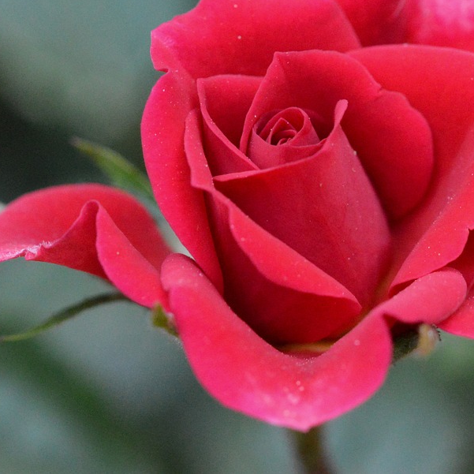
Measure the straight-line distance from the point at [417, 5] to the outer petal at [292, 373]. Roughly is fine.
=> About 4 cm
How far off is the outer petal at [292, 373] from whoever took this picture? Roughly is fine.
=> About 11 cm
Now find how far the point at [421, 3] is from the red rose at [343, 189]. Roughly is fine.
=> About 2 cm
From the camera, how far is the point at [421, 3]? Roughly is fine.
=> About 13 cm
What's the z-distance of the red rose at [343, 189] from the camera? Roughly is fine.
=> About 12 cm
